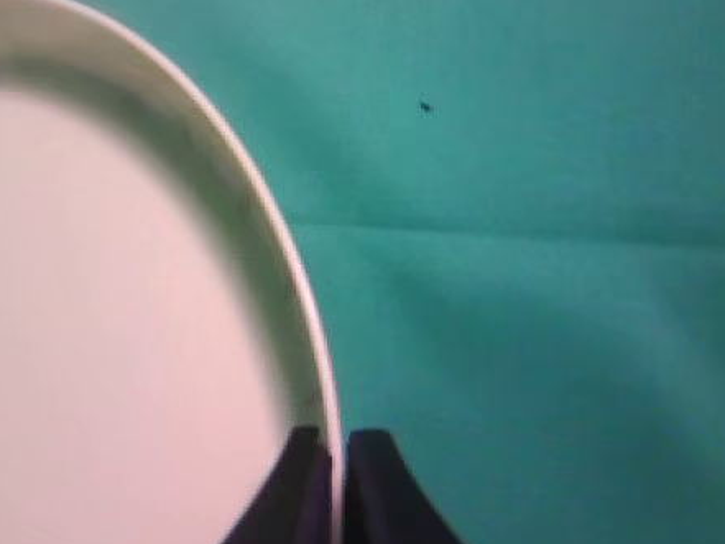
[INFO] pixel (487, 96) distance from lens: 261 mm
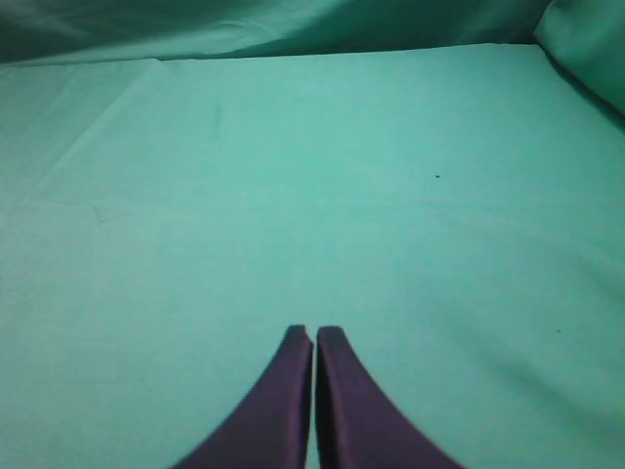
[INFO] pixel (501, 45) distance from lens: 625 mm
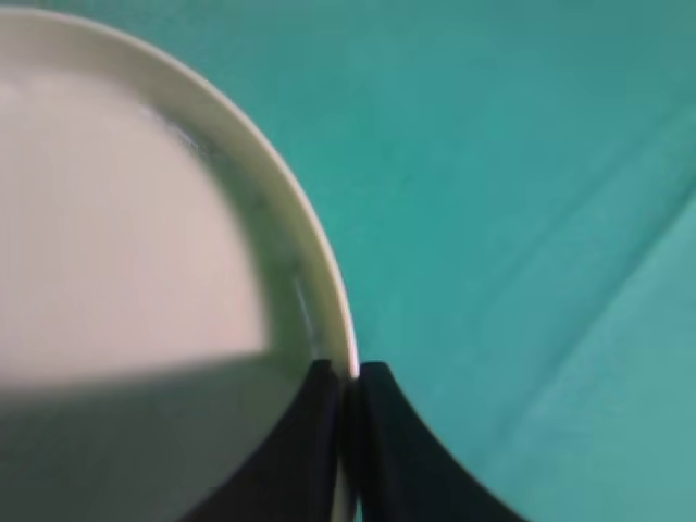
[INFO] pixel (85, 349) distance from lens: 132 mm
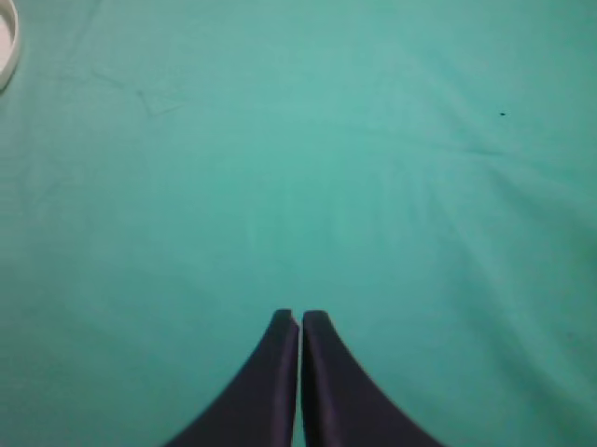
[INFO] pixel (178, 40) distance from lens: 431 mm
